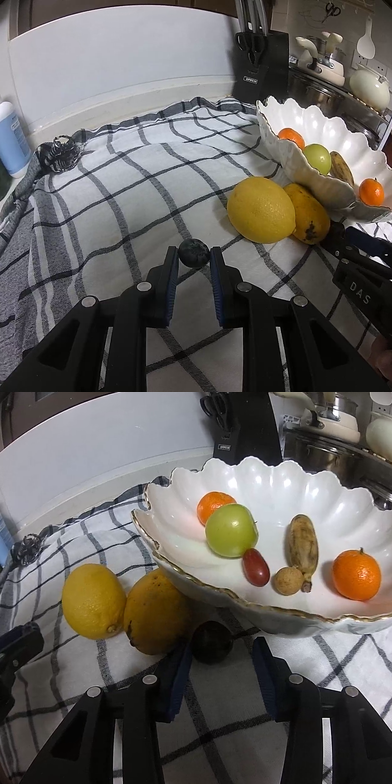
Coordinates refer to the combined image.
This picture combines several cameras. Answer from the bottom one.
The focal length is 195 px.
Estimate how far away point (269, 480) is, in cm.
24.8
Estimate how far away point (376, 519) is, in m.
0.175
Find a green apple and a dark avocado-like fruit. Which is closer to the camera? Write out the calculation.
Green apple: pixel (231, 531), depth ≈ 15.3 cm
Dark avocado-like fruit: pixel (213, 641), depth ≈ 11.3 cm
Compare the depths: 11.3 < 15.3
Answer: dark avocado-like fruit
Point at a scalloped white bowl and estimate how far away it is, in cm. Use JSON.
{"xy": [313, 482], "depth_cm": 23.4}
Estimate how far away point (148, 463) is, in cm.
34.3
